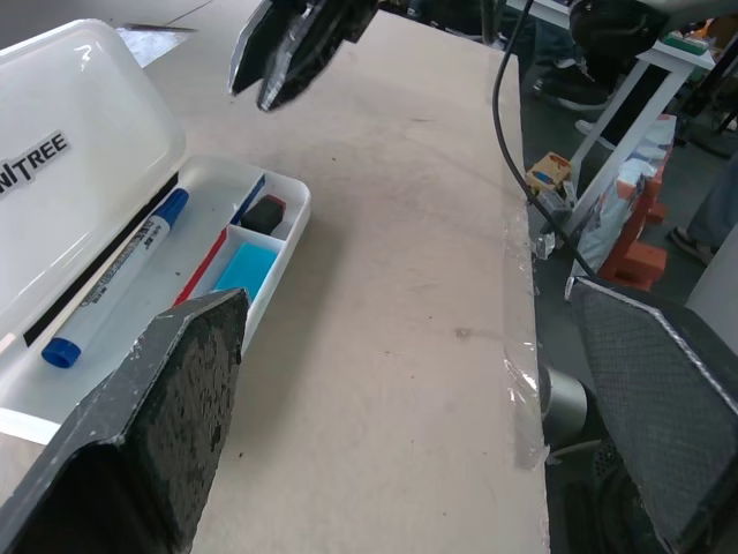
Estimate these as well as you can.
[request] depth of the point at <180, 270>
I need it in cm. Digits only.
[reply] 24.6
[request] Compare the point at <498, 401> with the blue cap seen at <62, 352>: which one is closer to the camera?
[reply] blue cap seen at <62, 352>
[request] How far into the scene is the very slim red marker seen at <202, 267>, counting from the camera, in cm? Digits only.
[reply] 24.5
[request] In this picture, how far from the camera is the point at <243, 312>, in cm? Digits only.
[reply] 9.8
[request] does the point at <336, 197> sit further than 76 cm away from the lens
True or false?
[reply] False
